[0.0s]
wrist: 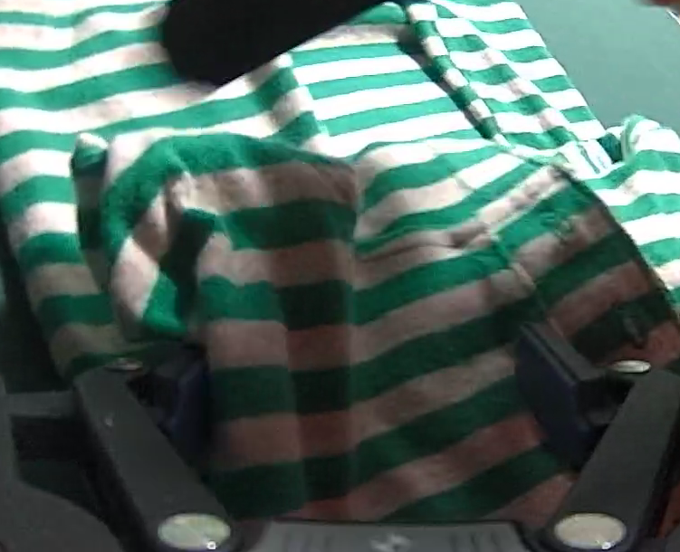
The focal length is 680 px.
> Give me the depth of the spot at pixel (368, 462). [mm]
approx. 157 millimetres
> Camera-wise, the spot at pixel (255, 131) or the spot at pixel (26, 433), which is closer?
the spot at pixel (26, 433)
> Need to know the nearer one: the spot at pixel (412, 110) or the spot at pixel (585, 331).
the spot at pixel (585, 331)
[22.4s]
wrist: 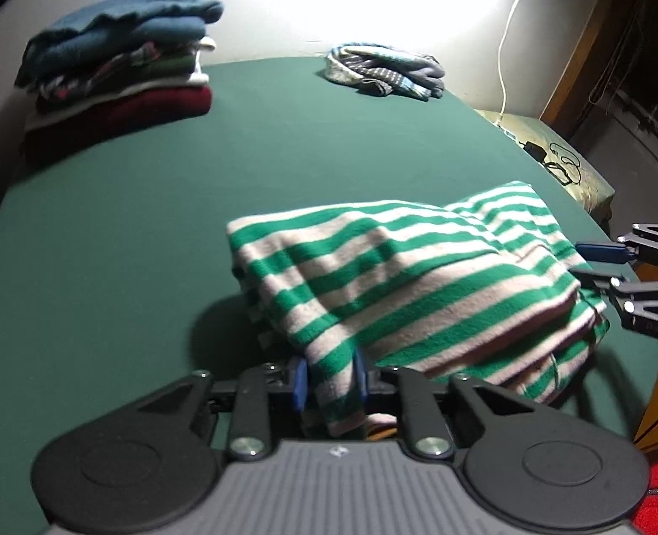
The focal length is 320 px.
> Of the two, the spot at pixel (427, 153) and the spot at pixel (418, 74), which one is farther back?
the spot at pixel (418, 74)
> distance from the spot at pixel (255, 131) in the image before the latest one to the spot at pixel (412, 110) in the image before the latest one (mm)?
approx. 80 millimetres
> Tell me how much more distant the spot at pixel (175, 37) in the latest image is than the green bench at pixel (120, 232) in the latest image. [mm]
approx. 35 millimetres
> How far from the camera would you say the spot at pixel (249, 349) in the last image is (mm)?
approx. 186 millimetres
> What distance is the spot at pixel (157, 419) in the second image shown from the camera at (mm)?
approx. 62 millimetres
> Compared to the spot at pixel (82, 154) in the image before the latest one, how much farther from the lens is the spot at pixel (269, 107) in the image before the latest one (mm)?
approx. 44 millimetres
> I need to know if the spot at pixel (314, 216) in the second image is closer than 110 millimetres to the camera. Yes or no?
no
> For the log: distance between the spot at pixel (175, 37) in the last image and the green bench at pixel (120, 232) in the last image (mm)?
approx. 235 millimetres
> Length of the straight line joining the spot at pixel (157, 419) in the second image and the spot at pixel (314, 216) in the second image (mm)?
approx. 115 millimetres
